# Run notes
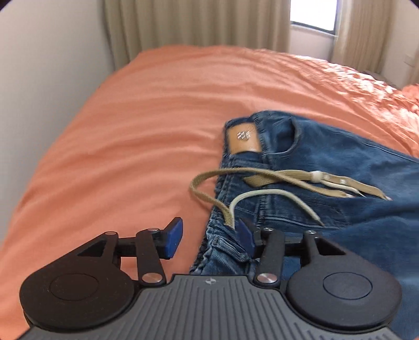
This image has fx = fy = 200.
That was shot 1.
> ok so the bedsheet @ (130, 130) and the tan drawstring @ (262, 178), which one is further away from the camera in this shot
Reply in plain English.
Between the bedsheet @ (130, 130) and the tan drawstring @ (262, 178), the more distant from the lens is the bedsheet.
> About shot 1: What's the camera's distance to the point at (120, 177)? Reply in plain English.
The estimated depth of the point at (120, 177) from the camera is 9.6in.
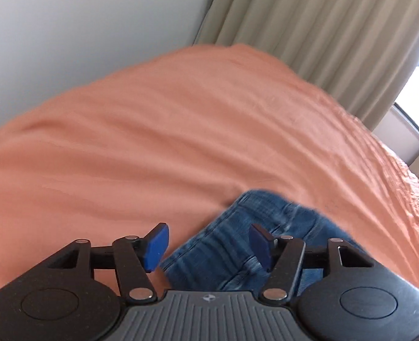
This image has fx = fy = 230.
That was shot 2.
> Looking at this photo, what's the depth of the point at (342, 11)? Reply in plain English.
The depth of the point at (342, 11) is 38.5in.
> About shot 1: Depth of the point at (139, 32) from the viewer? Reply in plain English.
The camera sees the point at (139, 32) at a depth of 44.9in.
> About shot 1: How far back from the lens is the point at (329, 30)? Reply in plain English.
The range from the camera to the point at (329, 30) is 47.9in.
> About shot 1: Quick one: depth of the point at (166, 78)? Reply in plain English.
The point at (166, 78) lies at roughly 18.3in from the camera.
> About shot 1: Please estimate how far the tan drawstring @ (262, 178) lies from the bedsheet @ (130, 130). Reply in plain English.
The distance of the tan drawstring @ (262, 178) from the bedsheet @ (130, 130) is about 9.1in.
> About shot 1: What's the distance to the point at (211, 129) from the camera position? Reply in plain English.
Seen from the camera, the point at (211, 129) lies at a depth of 12.4in.
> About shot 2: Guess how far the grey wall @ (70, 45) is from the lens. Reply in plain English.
The depth of the grey wall @ (70, 45) is 24.3in.
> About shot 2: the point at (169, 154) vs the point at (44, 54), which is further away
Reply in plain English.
Comparing the point at (169, 154) with the point at (44, 54), the object at greater depth is the point at (44, 54).
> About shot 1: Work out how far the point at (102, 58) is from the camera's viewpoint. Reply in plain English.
From the lens, the point at (102, 58) is about 43.9in away.
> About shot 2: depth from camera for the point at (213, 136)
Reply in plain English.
Looking through the camera, the point at (213, 136) is about 12.2in away.
